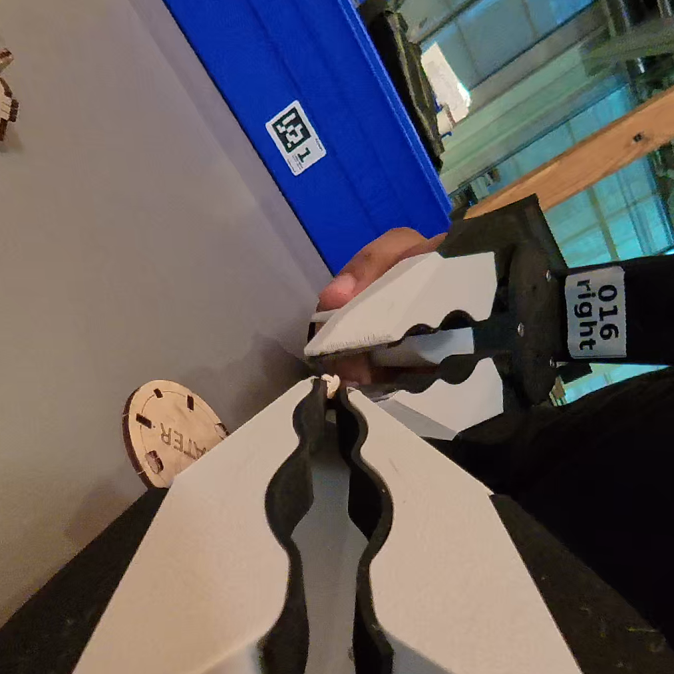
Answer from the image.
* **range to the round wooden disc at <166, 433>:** 7.2 in
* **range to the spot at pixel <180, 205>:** 11.4 in
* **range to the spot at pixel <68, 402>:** 6.2 in
